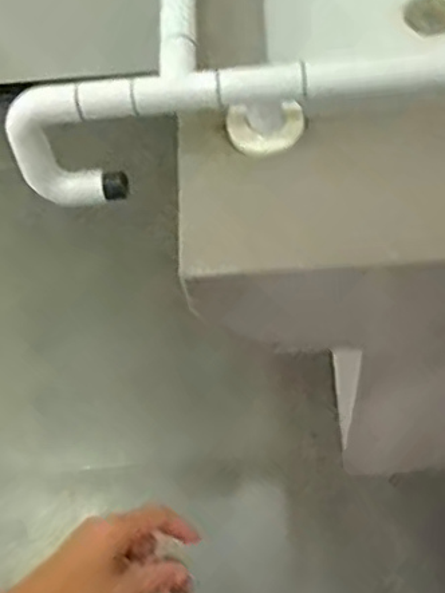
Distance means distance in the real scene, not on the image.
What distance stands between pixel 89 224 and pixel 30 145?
2.639 ft

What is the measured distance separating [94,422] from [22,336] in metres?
0.230

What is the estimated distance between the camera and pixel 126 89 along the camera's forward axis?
0.698 meters

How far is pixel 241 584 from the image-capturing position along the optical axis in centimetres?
145.9

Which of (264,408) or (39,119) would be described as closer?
(39,119)

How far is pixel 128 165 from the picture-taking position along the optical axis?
149.7cm

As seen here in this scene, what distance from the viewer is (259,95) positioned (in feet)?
2.244

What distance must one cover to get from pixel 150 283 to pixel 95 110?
2.652 feet

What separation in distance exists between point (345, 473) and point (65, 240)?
28.63 inches

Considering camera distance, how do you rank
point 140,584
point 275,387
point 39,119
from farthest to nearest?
point 275,387 → point 39,119 → point 140,584

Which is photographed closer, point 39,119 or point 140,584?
point 140,584

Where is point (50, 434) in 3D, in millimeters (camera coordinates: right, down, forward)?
(-338, 271, 1512)

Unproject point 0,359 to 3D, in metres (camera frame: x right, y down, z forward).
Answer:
(-0.446, 0.125, 1.545)

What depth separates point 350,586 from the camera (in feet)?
4.609

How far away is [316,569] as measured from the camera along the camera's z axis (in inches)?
56.37

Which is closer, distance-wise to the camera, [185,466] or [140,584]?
[140,584]

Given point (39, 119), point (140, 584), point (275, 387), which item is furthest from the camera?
point (275, 387)

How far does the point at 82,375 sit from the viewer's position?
152.1 cm

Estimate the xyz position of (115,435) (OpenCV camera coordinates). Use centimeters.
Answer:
(-20.9, 27.4, 150.7)

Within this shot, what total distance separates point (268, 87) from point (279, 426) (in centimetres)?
90.3

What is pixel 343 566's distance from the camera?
1417mm

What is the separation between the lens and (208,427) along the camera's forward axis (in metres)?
1.486

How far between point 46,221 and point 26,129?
82.8 centimetres
